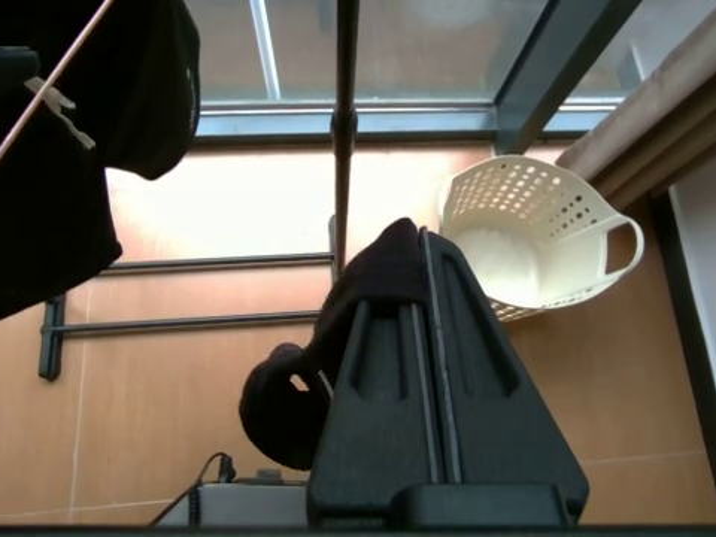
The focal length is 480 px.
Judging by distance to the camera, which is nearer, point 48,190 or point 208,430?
point 48,190

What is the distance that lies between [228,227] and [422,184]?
572 mm

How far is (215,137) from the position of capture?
4.592 feet

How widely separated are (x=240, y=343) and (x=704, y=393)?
1.242 metres

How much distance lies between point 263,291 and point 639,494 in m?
1.116

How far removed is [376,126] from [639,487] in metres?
1.217

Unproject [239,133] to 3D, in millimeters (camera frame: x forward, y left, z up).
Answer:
(1389, 336, 384)

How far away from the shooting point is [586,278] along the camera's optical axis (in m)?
1.101

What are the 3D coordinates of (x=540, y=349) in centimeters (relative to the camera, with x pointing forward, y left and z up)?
(130.4, -50.3, -22.4)

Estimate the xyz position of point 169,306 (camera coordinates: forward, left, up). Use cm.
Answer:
(127.6, 49.0, -9.9)

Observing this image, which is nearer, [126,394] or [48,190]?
[48,190]

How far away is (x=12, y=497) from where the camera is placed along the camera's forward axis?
3.738 ft

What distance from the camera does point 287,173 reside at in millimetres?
1410

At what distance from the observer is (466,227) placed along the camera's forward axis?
4.459 feet

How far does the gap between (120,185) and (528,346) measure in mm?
1217

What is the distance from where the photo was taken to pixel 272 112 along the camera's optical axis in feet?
4.640

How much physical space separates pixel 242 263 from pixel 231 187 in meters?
0.235

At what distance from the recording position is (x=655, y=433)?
125.4 centimetres

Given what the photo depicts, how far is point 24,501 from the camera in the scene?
1.138 m

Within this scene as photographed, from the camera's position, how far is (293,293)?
1.301 m
